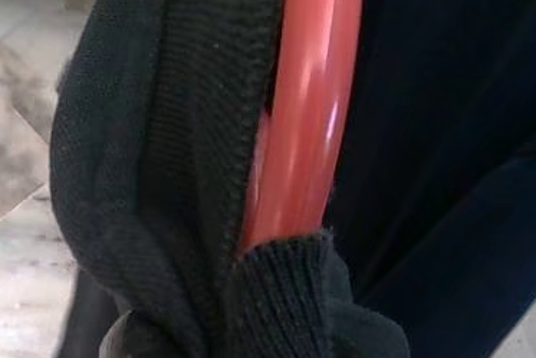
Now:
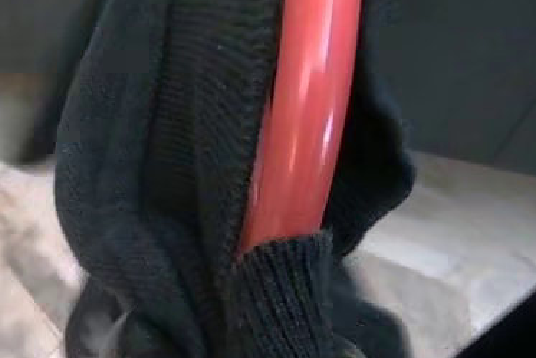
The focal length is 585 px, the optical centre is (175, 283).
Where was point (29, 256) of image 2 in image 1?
[34, 101]
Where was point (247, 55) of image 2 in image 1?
on the gripper
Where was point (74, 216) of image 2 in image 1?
on the gripper
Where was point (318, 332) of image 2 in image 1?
on the gripper
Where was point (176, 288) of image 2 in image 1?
on the gripper
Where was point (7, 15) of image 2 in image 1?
out of view
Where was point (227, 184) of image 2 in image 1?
on the gripper
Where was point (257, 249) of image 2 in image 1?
on the gripper
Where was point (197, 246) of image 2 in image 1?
on the gripper
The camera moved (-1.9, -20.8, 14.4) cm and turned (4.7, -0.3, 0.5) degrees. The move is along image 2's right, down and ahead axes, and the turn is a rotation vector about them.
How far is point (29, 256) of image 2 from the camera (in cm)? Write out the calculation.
Same point in image 1: (34, 101)
Lens distortion: small
Corrected for the turn = (34, 101) rotated by (-4.7, 0.3, -0.5) degrees = (39, 154)
Parallax in y = 154 − 256 = -102 px
Pixels from centre = 154 − 283 = -129 px
Depth = (focal length × move down − pixels from centre × move ahead) ÷ parallax = (585 × (-20.8) − (-129) × 14.4) ÷ (-102) = (-12168 − (-1857.6)) ÷ (-102) = -10310.4 ÷ (-102) = 101.1 cm
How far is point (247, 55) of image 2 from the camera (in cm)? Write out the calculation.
Same point in image 1: it moves with the camera, so can't triangulate
Depth ≈ 7.5 cm
